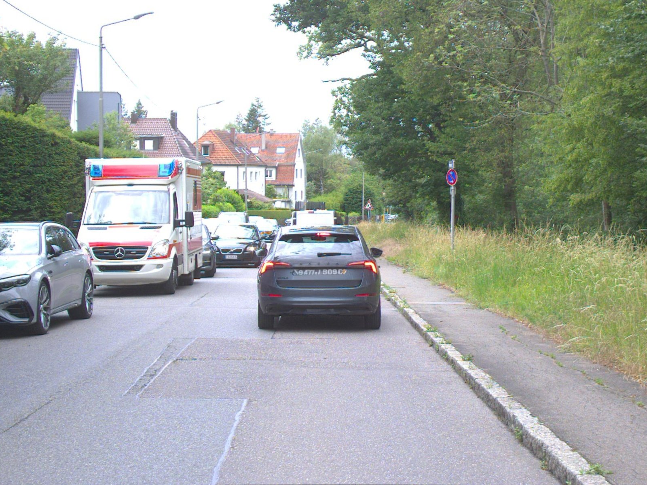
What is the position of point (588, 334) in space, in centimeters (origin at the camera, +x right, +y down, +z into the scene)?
(296, 101, 1542)

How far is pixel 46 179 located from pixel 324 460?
33.9m

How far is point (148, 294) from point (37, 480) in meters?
19.8

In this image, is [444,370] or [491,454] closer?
[491,454]

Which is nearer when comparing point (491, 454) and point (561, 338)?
point (491, 454)

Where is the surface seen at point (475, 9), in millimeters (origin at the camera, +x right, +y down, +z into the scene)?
(4475, -6802, 40750)

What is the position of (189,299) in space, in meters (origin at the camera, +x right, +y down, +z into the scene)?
(-2.55, 1.07, 26.32)

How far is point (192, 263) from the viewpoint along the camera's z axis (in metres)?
29.2

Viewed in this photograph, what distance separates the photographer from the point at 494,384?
12.3 metres

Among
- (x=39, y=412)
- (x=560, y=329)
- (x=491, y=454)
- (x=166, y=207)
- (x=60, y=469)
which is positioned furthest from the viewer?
(x=166, y=207)

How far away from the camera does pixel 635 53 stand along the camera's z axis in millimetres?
25329

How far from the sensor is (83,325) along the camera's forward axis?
64.9ft

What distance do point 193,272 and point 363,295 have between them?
11.7 metres

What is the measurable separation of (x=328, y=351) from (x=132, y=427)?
621cm

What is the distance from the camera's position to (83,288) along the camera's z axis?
20001 millimetres

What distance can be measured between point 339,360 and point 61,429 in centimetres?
560

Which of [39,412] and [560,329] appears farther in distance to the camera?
[560,329]

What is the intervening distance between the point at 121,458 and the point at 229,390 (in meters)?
3.49

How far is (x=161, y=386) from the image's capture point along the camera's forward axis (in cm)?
1266

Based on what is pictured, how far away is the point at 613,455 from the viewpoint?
8525 mm

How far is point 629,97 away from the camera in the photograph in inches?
1081

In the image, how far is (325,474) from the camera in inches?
329

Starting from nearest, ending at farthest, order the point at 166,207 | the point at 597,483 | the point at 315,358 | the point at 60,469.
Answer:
the point at 597,483 → the point at 60,469 → the point at 315,358 → the point at 166,207
